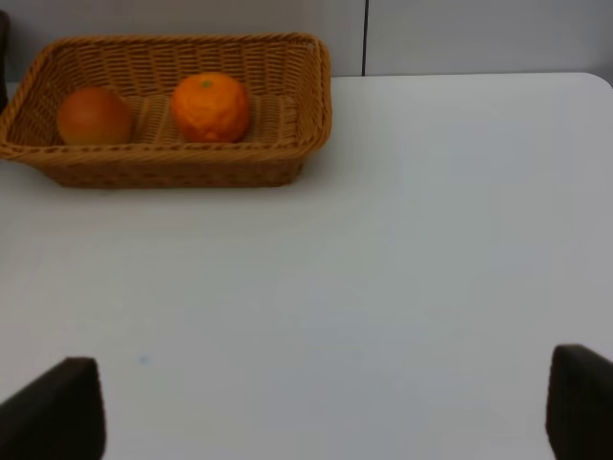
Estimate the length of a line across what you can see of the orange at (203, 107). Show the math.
Actual size ≈ 7.3 cm
Endpoints: (171, 107), (248, 107)
Size in pixels = 248 − 171 = 77 px
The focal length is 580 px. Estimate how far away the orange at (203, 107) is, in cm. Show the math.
Distance from the camera = focal length × actual size ÷ size in pixels = 580 × 7.3 ÷ 77 = 55.0 cm
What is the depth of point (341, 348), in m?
0.43
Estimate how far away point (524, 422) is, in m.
0.39
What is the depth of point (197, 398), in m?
0.41
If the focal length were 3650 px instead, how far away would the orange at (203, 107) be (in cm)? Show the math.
Distance from the camera = focal length × actual size ÷ size in pixels = 3650 × 7.3 ÷ 77 = 346.0 cm
